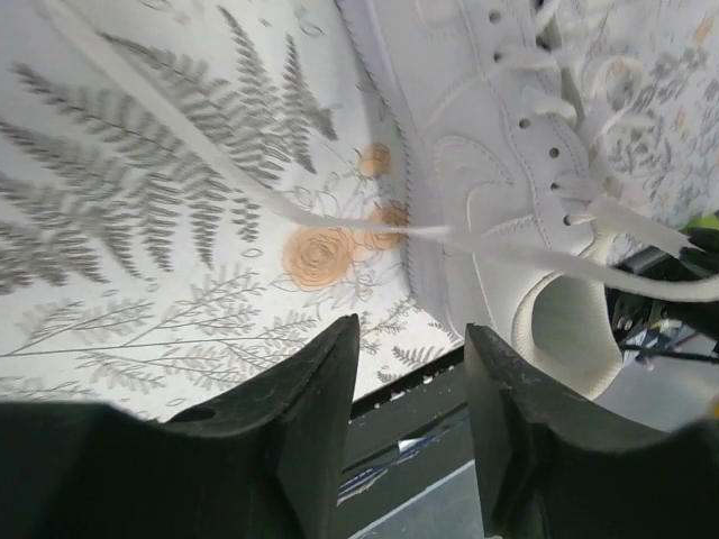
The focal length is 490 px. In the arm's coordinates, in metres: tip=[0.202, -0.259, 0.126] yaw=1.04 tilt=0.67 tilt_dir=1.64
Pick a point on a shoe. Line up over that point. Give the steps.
Shoe: at (518, 219)
Where the gripper would land: (280, 211)
Offset right in the image ≈ 0.066 m
Offset up in the image ≈ 0.013 m
Image right, in the arm's axes = (cos(yaw), sin(yaw)) = (cos(1.04), sin(1.04)) = (0.506, 0.862)
Image up, in the arm's axes = (-sin(yaw), cos(yaw)) = (-0.862, 0.506)
Move = offset right × image right + offset up × image up = 0.066 × (0.506, 0.862) + 0.013 × (-0.862, 0.506) = (0.022, 0.063) m
Goal = tip + move = (0.202, -0.259) + (0.022, 0.063) = (0.224, -0.196) m
Distance to move = √(0.022² + 0.063²) = 0.067 m
Lined up before moving (within 0.02 m)? 0.067 ≥ 0.02, so no
